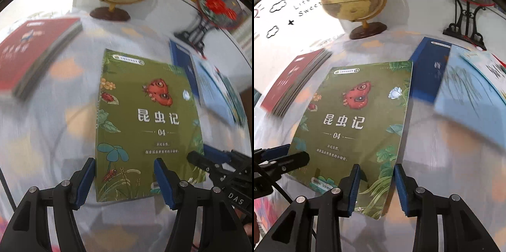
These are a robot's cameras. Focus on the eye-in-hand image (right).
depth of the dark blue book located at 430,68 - 6.5 inches
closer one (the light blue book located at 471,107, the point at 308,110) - the light blue book located at 471,107
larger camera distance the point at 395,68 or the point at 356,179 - the point at 395,68
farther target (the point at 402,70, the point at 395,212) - the point at 402,70
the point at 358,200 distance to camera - 4.1 inches
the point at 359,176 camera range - 4.2 inches
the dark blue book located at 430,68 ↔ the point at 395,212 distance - 8.1 inches
